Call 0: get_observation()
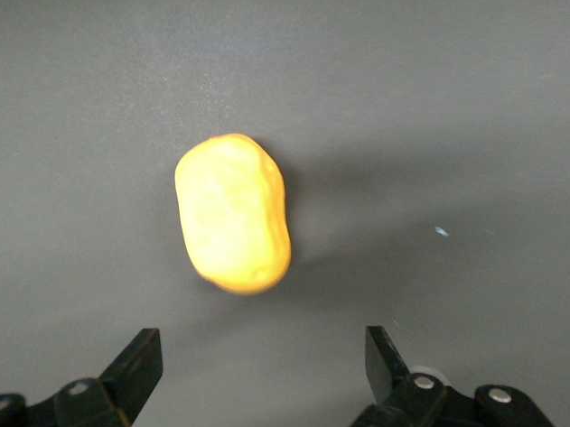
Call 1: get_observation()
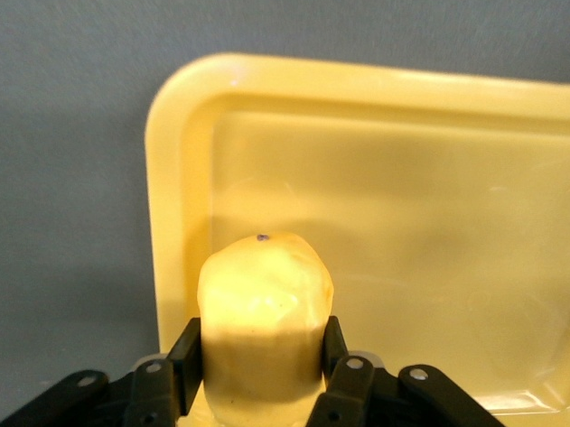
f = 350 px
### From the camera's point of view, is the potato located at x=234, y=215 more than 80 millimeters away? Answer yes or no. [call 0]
Yes

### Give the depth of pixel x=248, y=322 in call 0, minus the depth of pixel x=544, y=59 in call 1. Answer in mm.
71 millimeters

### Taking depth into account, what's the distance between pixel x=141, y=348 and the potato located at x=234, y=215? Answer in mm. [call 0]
78 millimeters

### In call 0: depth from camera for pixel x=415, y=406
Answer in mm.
94 millimeters

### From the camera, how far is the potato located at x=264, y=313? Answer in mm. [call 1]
132 millimeters

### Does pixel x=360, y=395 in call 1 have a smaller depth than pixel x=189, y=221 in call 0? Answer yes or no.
Yes

